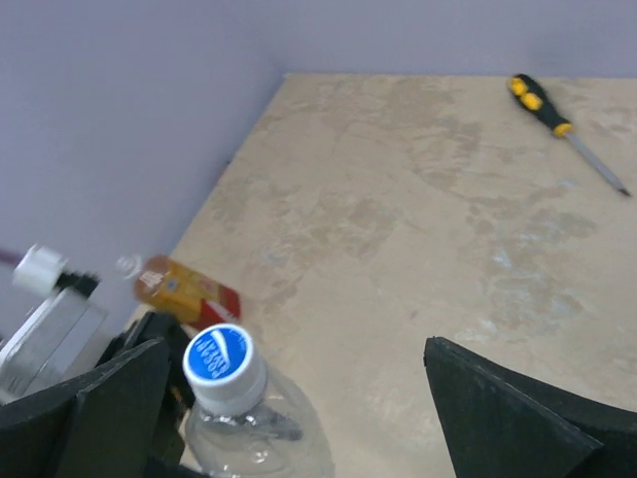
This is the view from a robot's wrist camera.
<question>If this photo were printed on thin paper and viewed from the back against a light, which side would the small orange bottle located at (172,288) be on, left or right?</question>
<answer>Right</answer>
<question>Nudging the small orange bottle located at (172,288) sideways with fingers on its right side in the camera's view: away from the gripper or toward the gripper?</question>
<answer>Away from the gripper</answer>
